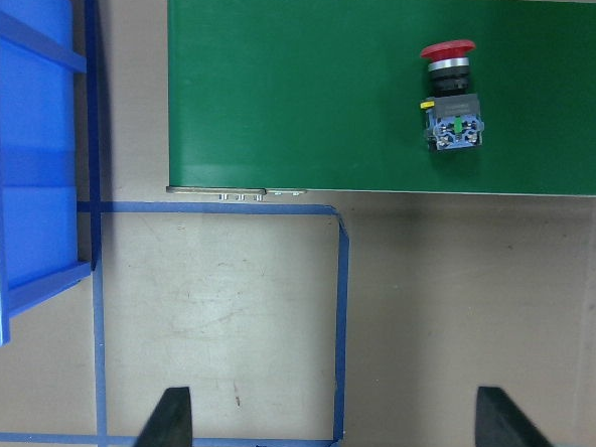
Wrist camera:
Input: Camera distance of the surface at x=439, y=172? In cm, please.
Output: About 37.3 centimetres.
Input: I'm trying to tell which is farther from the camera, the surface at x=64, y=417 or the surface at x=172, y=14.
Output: The surface at x=64, y=417.
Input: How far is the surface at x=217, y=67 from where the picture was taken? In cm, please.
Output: About 36.8 centimetres.
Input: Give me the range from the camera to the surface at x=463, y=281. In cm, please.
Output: About 45.3 centimetres.
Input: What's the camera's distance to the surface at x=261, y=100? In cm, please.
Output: About 37.1 centimetres.
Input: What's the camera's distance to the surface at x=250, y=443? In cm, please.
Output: About 47.2 centimetres.
